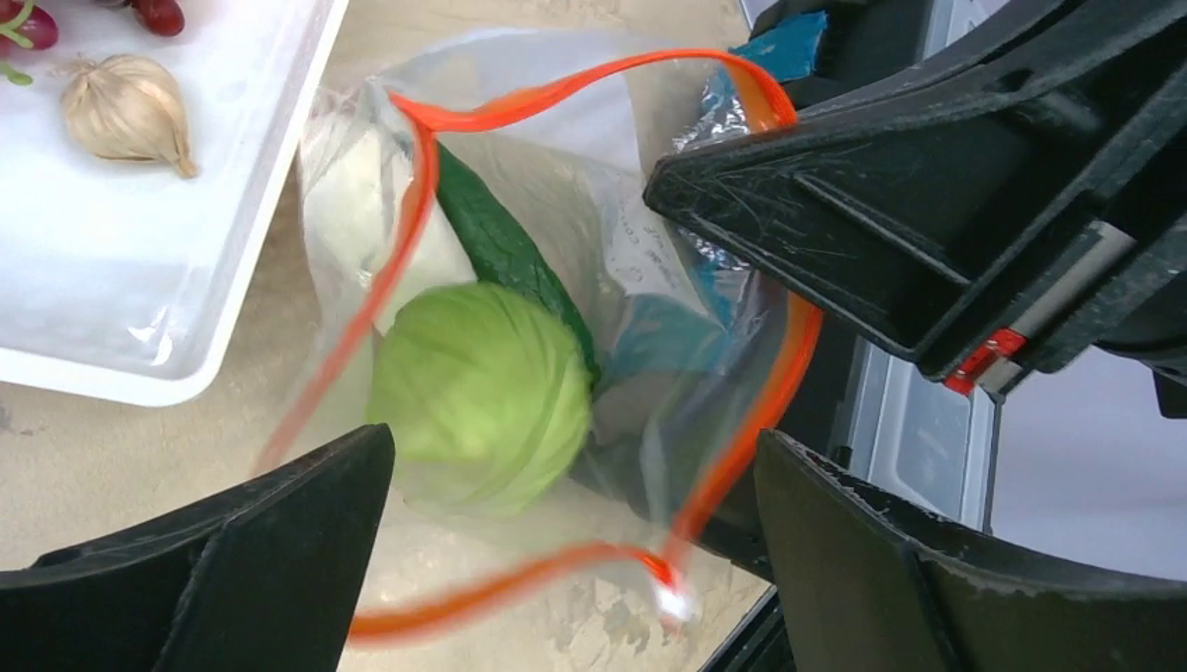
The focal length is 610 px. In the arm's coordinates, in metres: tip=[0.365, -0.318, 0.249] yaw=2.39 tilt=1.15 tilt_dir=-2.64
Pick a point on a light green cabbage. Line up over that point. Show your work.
Light green cabbage: at (480, 384)
Where the gripper would land: (342, 452)
Offset right in the image ≈ 0.022 m
Offset up in the image ≈ 0.026 m
Image right, in the arm's axes = (cos(yaw), sin(yaw)) = (cos(2.39), sin(2.39)) = (-0.731, 0.683)
Image up, in the arm's axes = (-sin(yaw), cos(yaw)) = (-0.683, -0.731)
Move = offset right · image right + offset up · image up = 0.022 · (-0.731, 0.683) + 0.026 · (-0.683, -0.731) = (-0.034, -0.004) m
Goal = tip + move = (0.365, -0.318) + (-0.034, -0.004) = (0.331, -0.322) m
Distance to move = √((-0.034)² + (-0.004)²) = 0.034 m
Already lined up (within 0.02 m)? 0.034 ≥ 0.02, so no
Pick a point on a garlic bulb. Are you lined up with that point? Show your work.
Garlic bulb: at (121, 98)
Where the gripper would land: (342, 452)
Offset right in the image ≈ -0.115 m
Offset up in the image ≈ 0.144 m
Image right, in the arm's axes = (cos(yaw), sin(yaw)) = (cos(2.39), sin(2.39)) = (-0.731, 0.683)
Image up, in the arm's axes = (-sin(yaw), cos(yaw)) = (-0.683, -0.731)
Move = offset right · image right + offset up · image up = -0.115 · (-0.731, 0.683) + 0.144 · (-0.683, -0.731) = (-0.014, -0.184) m
Goal = tip + move = (0.365, -0.318) + (-0.014, -0.184) = (0.351, -0.502) m
Distance to move = √((-0.014)² + (-0.184)²) = 0.185 m
Lined up (within 0.02 m)? 0.185 ≥ 0.02, so no
